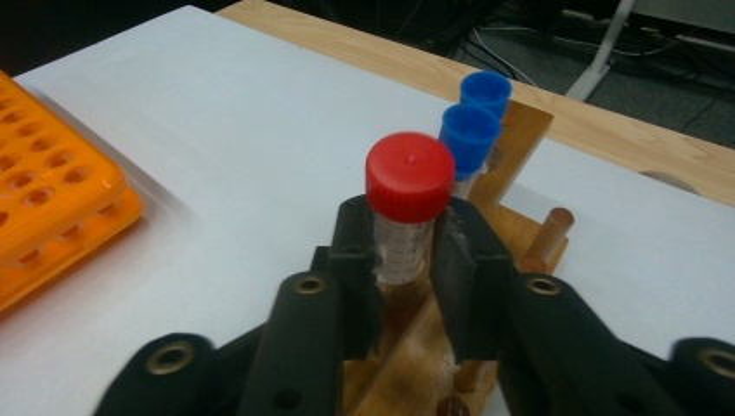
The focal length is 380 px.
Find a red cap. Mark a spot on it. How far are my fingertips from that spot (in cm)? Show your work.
Where the fingertips would meet: pixel (396, 229), depth ~ 11.2 cm
Red cap: pixel (409, 163), depth ~ 7.4 cm
Ahead = object depth - fingertip depth = 7.4 - 11.2 = -3.8 cm
Right of the fingertips ~ 0.0 cm
Down from the fingertips ~ -1.5 cm
Distance = sqrt(ahead**2 + right**2 + down**2) = sqrt((-3.8)**2 + 0.0**2 + (-1.5)**2) = 4.1 cm
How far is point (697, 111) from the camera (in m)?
1.313
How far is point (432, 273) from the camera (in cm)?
9.4
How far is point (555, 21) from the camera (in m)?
1.364
